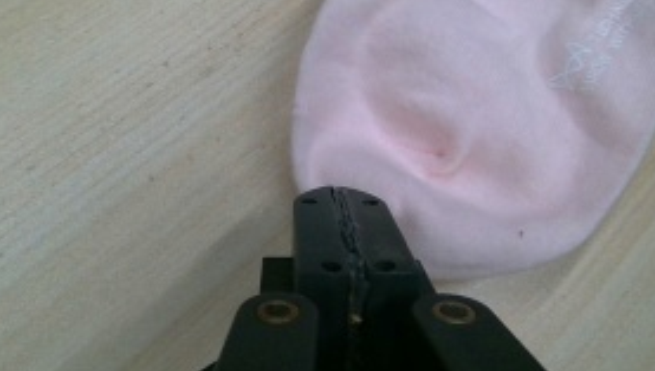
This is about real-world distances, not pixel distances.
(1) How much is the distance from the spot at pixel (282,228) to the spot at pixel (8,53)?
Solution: ~7.5 cm
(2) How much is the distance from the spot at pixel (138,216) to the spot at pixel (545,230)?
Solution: ~9.5 cm
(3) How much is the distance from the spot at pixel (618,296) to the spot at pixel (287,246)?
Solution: ~8.2 cm
